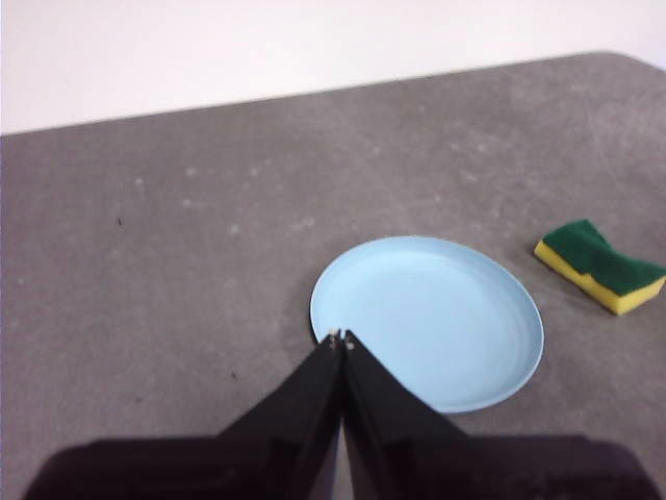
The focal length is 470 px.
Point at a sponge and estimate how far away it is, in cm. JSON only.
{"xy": [600, 266], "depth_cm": 45.9}
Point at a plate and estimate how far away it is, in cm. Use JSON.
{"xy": [428, 320], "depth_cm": 44.0}
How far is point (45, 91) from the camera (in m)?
0.678
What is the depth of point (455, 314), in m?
0.446
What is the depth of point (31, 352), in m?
0.404
